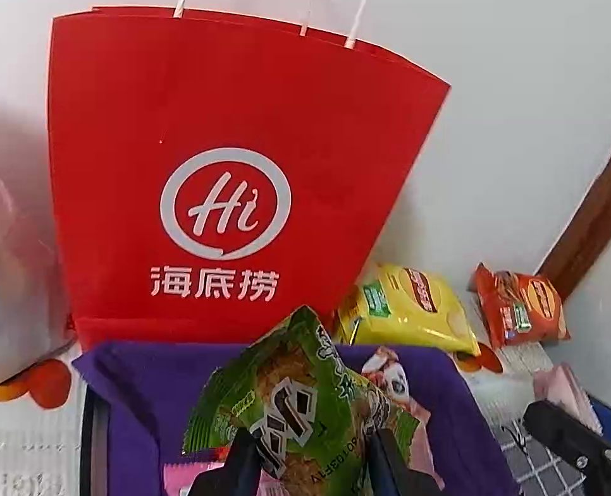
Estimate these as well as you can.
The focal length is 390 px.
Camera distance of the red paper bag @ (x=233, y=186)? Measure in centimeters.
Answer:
23.9
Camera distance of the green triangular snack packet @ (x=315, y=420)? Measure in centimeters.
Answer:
9.8
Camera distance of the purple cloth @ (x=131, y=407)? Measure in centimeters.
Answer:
24.7
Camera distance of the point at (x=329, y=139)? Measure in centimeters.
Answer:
23.1
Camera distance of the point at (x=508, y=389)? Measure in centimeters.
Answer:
40.7
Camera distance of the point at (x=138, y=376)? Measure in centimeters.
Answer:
27.6
